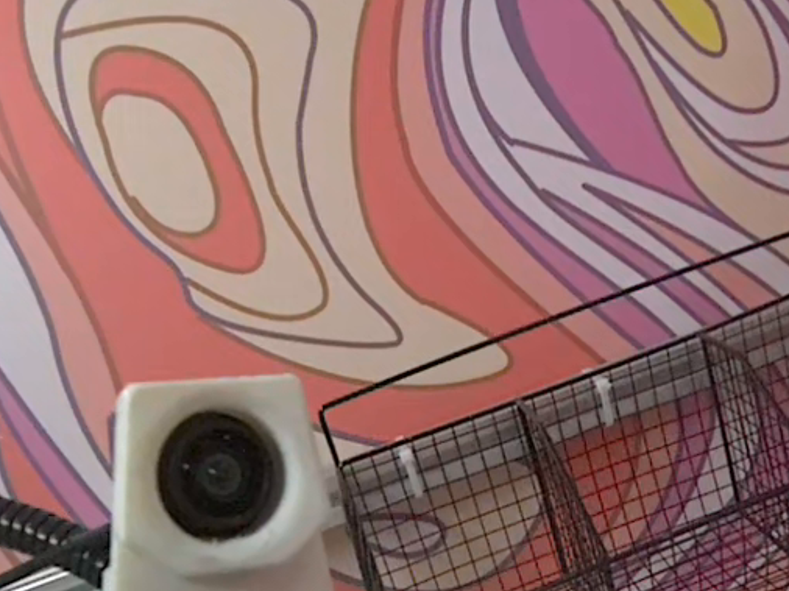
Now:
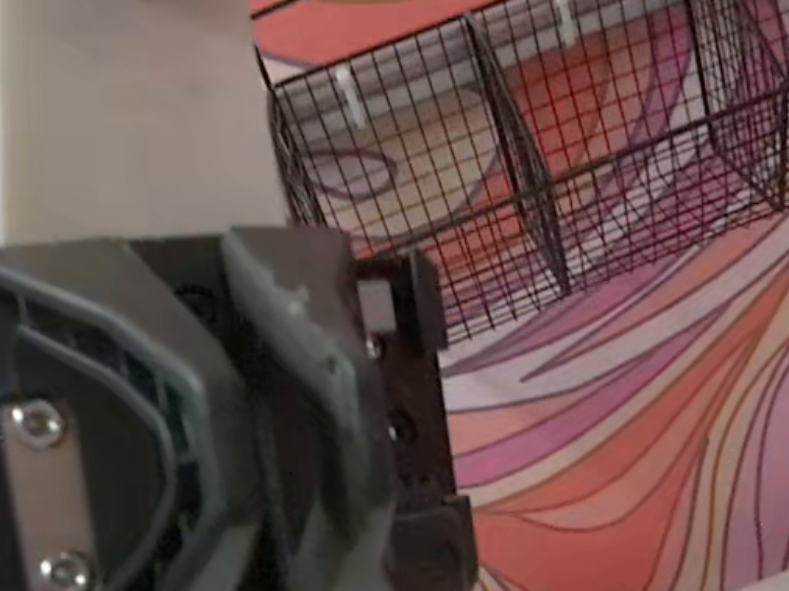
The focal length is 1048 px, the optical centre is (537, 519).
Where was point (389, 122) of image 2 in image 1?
[444, 492]
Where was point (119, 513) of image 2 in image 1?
moved
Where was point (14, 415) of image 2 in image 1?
moved
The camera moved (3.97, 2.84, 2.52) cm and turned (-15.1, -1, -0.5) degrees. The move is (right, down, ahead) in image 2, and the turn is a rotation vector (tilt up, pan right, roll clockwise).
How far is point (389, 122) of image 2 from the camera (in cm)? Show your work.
Match in image 1: (444, 492)
Lens distortion: small, but non-square pixels can throw off triangulation
Depth by eye: about 60.3 cm
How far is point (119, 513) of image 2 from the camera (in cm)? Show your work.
Match in image 1: it moved, so can't triangulate
Depth by eye: about 15.5 cm
